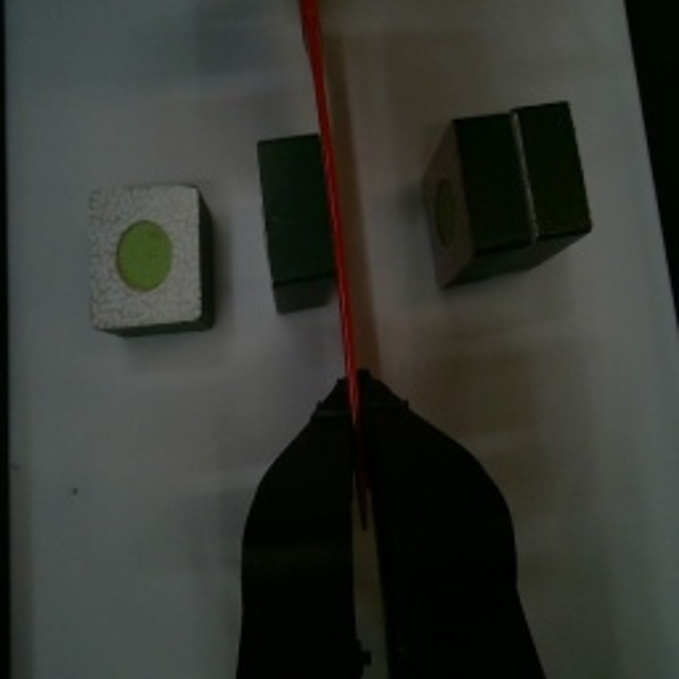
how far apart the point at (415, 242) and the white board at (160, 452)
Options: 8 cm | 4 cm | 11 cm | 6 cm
11 cm
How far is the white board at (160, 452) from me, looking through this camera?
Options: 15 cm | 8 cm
15 cm
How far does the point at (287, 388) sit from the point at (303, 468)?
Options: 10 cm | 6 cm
6 cm
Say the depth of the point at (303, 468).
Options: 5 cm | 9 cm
9 cm
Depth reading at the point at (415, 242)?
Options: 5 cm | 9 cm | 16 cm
16 cm
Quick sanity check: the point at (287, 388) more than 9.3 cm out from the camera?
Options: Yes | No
Yes
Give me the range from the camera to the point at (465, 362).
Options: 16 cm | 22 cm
16 cm
